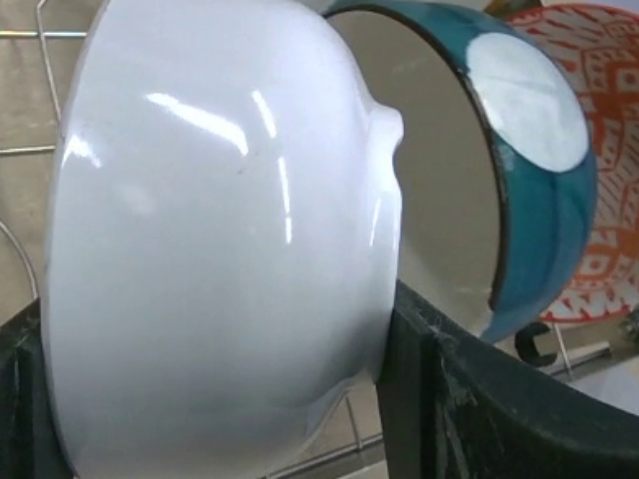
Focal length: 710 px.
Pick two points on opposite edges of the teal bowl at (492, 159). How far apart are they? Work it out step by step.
Actual size ≈ 9.6 cm
Edge pixels: (439, 4), (527, 323)
Apparent size = √((527 - 439)² + (323 - 4)²) = 331 px
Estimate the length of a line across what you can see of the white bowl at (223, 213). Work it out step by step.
Actual size ≈ 5.5 cm
Edge pixels: (49, 222), (398, 244)
Apparent size = √((398 - 49)² + (244 - 222)²) = 350 px
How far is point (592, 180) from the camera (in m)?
0.196
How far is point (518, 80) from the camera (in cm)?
18.7
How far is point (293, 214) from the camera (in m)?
0.104
